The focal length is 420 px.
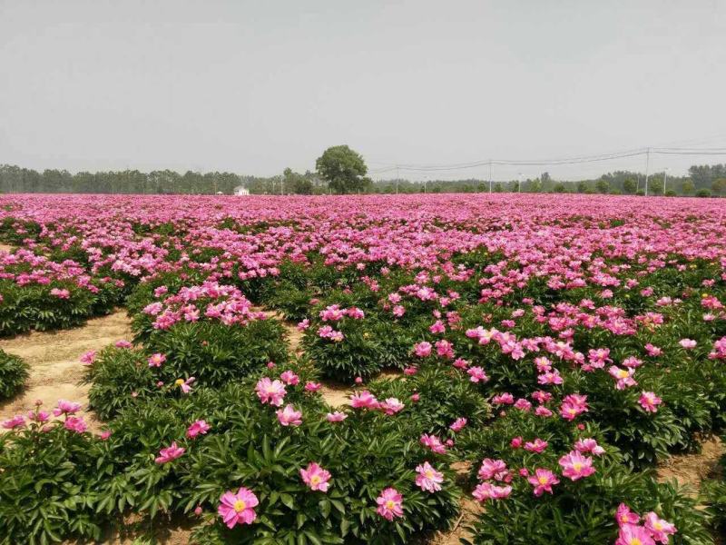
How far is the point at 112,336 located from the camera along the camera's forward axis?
7.08m

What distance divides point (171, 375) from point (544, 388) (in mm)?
4185

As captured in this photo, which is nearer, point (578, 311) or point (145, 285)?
point (578, 311)

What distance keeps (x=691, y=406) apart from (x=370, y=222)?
1155 centimetres

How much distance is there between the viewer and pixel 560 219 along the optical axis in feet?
50.2

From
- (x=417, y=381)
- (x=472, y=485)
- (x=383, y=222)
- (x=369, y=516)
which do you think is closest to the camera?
(x=369, y=516)

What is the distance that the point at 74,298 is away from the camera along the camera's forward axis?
24.5ft

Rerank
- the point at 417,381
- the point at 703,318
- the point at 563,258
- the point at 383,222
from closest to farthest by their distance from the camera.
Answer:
the point at 417,381 → the point at 703,318 → the point at 563,258 → the point at 383,222

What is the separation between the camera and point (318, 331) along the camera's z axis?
5941mm

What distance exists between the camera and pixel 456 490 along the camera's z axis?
3.32m

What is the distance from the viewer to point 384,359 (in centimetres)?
587

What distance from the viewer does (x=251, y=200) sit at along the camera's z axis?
78.4 ft

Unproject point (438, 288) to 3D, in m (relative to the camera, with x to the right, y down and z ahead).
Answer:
(1.42, 0.30, 7.90)

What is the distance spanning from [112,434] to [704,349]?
6488 millimetres

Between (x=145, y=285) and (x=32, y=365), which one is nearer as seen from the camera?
(x=32, y=365)

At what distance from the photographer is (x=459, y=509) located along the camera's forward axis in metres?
3.42

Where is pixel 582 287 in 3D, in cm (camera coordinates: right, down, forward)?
(394, 27, 755)

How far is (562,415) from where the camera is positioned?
11.5ft

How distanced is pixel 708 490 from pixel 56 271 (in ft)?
34.4

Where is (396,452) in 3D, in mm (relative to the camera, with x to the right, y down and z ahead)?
(245, 1330, 3105)

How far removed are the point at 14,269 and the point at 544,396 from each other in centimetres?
956

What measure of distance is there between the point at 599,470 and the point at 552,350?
1.77 meters

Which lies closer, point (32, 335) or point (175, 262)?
point (32, 335)
